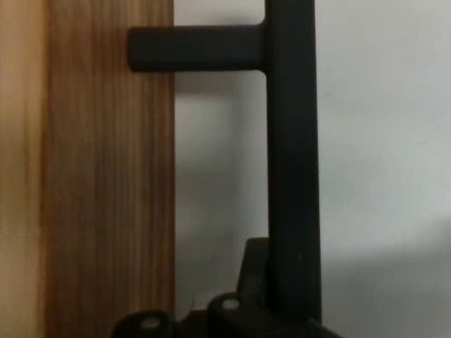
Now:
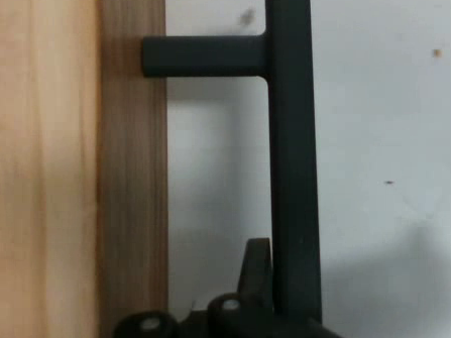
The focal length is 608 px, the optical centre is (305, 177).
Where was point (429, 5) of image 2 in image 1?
out of view
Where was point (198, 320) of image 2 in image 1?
on the gripper
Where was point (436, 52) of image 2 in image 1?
out of view
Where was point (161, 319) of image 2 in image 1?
on the gripper
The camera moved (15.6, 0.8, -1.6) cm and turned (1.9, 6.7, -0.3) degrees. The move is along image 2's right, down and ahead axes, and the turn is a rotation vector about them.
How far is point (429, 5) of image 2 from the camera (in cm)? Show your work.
Same point in image 1: out of view, so can't triangulate
Estimated depth ≈ 26.7 cm
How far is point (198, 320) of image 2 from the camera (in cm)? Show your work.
Same point in image 1: it moves with the camera, so can't triangulate
Estimated depth ≈ 14.0 cm
